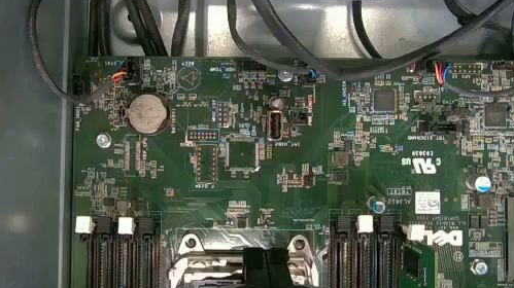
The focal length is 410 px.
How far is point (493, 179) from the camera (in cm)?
21.0
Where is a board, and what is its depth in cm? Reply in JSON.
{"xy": [263, 158], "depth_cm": 21.2}
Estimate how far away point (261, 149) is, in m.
0.212
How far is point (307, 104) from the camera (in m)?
0.213
